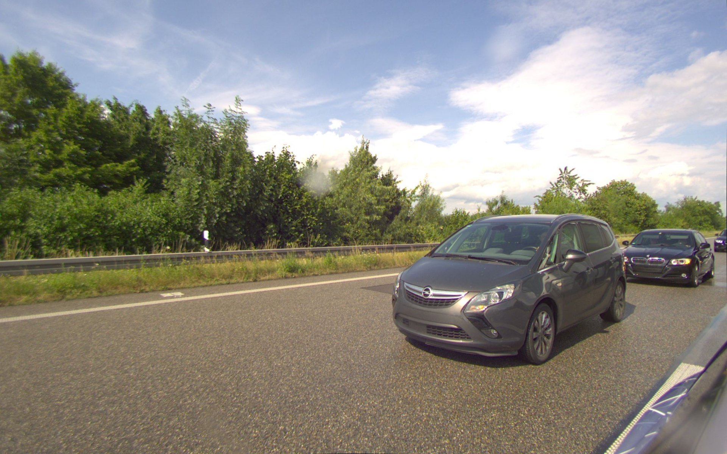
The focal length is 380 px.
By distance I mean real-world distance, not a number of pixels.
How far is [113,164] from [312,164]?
924 centimetres

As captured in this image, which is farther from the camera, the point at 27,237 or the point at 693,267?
the point at 27,237

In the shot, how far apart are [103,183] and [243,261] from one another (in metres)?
10.6

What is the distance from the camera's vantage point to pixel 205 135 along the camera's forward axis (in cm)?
1325

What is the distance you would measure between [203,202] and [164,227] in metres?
1.39

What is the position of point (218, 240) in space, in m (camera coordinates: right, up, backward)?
(-4.85, -0.58, -12.97)

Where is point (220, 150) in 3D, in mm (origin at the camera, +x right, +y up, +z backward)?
(-4992, 2530, -13587)

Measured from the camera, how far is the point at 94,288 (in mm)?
7939

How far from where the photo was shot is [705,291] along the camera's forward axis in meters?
8.37

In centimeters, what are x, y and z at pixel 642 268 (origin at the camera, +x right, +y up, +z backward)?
(734, -114, -973)

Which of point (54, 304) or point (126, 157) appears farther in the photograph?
point (126, 157)

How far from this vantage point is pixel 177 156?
12970mm

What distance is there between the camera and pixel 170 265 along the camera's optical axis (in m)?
9.22

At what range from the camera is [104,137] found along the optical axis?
16336 mm

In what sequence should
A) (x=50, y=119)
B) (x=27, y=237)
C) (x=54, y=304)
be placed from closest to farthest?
(x=54, y=304)
(x=27, y=237)
(x=50, y=119)

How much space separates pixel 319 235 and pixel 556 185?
42.6 m

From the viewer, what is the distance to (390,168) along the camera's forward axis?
23.7 m

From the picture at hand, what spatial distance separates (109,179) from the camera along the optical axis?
14904mm

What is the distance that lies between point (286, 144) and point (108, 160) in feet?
24.8

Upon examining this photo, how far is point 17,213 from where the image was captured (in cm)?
991

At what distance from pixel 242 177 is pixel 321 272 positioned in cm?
441

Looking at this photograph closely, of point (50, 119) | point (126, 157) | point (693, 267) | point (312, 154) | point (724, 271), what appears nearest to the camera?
point (693, 267)

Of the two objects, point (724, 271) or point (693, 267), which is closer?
point (693, 267)
